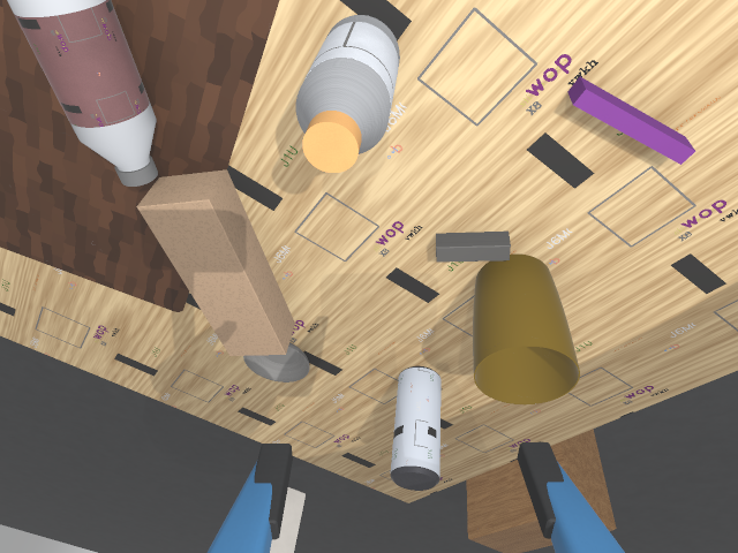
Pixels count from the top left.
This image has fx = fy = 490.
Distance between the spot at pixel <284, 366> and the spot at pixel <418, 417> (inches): 7 inches
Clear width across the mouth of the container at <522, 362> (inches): 3 inches
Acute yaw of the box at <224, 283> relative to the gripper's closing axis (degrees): 79 degrees
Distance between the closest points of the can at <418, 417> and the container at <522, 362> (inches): 5 inches
